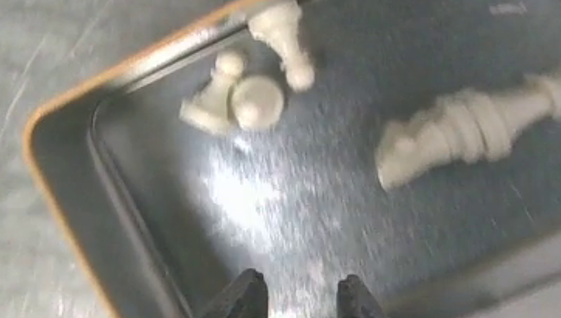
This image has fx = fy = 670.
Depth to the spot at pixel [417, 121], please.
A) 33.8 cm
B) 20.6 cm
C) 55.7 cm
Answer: B) 20.6 cm
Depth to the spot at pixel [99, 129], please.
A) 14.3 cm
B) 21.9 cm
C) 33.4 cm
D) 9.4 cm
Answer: B) 21.9 cm
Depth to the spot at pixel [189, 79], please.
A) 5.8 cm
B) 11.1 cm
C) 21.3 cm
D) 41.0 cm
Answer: C) 21.3 cm
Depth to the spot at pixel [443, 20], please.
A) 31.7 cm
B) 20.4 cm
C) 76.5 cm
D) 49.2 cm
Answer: B) 20.4 cm
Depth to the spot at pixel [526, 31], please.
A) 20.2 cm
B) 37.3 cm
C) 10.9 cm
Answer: A) 20.2 cm
